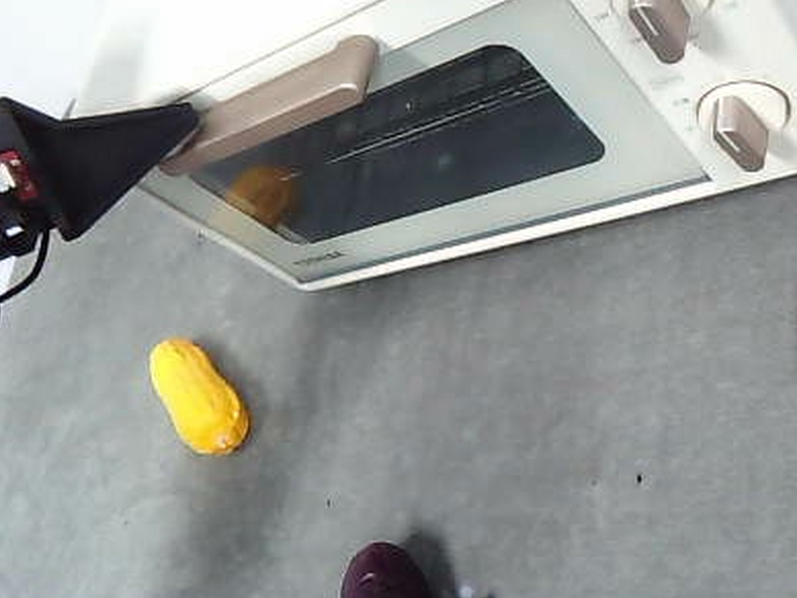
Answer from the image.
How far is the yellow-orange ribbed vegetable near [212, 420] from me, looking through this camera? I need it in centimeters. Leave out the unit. 62.3
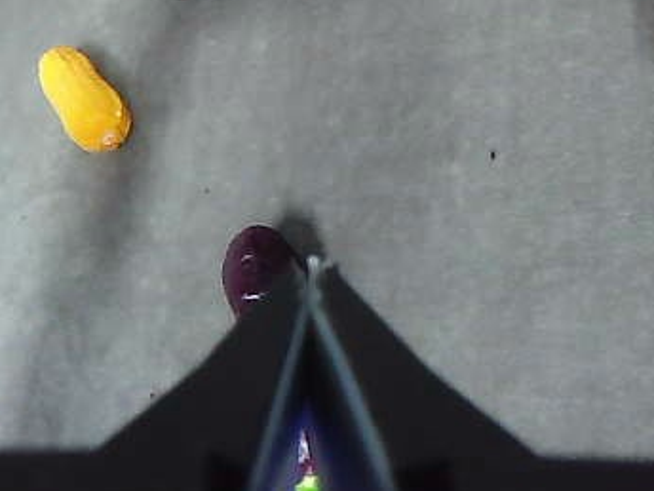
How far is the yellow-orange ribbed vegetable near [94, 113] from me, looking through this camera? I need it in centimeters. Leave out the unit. 63.0
